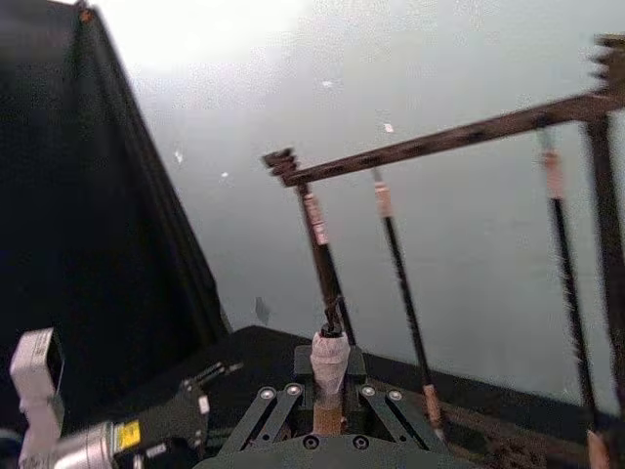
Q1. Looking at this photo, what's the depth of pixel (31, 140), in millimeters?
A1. 837 mm

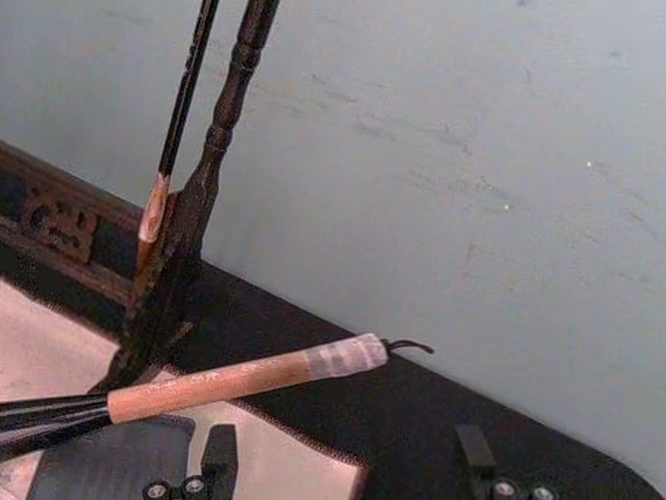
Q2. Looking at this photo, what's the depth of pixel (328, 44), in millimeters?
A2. 411 mm

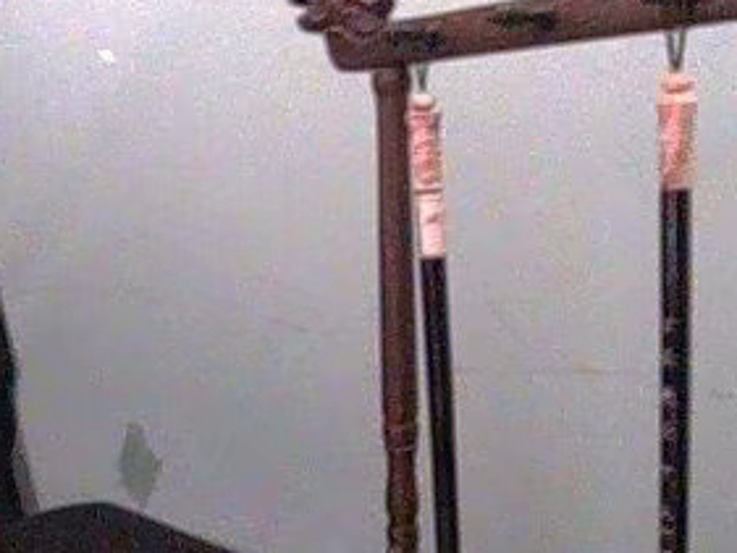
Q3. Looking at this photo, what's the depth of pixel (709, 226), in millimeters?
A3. 462 mm

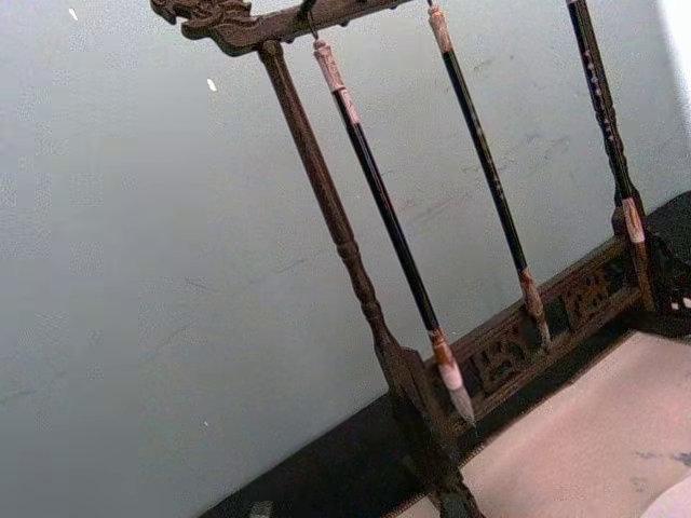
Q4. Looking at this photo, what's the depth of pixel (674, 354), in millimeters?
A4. 385 mm

